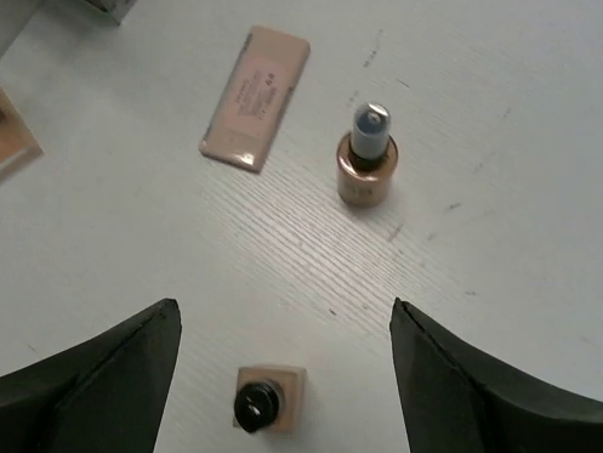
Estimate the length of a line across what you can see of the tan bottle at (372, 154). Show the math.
Physical size ≈ 3.6 cm
Edge pixels: (336, 154), (397, 154)
Apparent size = 397 - 336 = 61 px
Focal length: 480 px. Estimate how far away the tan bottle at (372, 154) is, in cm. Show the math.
Depth = focal length * physical size / apparent size = 480 * 3.6 / 61 = 28.3 cm
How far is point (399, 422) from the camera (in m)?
0.301
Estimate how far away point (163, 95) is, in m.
0.356
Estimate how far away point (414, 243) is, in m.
0.322
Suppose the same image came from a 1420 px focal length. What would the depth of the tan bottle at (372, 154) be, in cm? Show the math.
Depth = focal length * physical size / apparent size = 1420 * 3.6 / 61 = 83.8 cm
